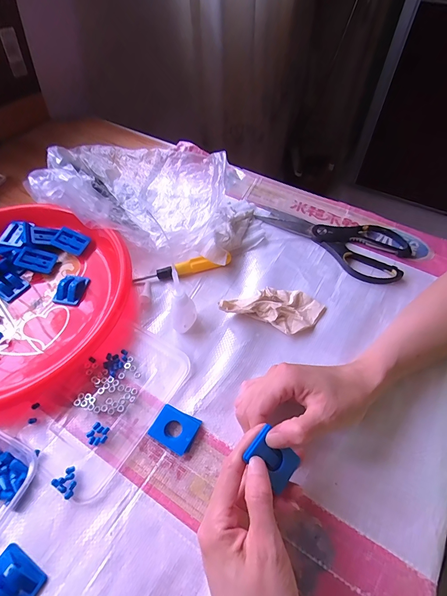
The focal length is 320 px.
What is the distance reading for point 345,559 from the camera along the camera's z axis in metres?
0.26

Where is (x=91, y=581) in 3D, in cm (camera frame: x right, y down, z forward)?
(-10.6, 22.8, 26.1)

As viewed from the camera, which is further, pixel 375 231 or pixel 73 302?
pixel 375 231

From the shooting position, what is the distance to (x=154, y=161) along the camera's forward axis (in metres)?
0.49

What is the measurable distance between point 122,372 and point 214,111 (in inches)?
40.69

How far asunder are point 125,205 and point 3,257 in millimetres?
180

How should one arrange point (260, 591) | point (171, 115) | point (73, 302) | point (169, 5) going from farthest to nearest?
1. point (171, 115)
2. point (169, 5)
3. point (73, 302)
4. point (260, 591)

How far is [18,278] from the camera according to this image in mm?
429

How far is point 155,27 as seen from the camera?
928 mm

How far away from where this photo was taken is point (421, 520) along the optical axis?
0.916ft

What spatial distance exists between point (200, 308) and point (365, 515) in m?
0.27

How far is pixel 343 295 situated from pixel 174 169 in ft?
0.95

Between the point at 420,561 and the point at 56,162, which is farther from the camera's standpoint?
the point at 56,162

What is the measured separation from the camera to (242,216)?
48.7cm

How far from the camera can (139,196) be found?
486 millimetres

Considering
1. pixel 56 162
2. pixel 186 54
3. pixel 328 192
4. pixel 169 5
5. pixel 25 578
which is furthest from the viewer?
pixel 328 192

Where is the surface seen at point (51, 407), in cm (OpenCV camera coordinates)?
(-18.1, 11.5, 34.3)

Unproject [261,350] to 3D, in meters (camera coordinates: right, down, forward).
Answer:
(0.044, 0.061, 0.376)

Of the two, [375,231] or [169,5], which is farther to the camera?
[169,5]

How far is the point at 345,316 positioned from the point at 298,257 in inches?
4.26

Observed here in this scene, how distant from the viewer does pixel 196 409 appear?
1.109 ft

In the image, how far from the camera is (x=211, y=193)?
1.448ft

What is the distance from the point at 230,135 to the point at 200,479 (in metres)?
1.20
